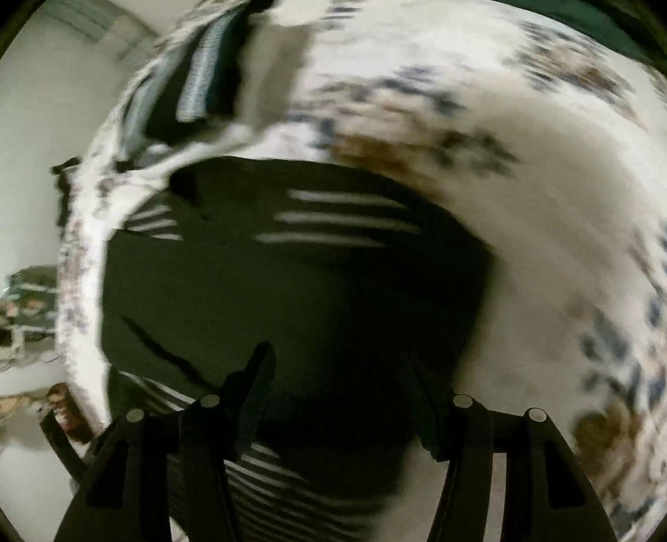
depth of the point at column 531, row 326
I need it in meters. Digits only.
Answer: 0.177
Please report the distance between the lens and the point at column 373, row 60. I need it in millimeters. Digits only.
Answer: 235
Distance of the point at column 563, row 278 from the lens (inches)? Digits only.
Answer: 6.7
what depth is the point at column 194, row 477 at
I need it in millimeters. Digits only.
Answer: 43
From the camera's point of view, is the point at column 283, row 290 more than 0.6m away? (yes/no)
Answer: no
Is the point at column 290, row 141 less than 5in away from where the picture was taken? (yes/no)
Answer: no
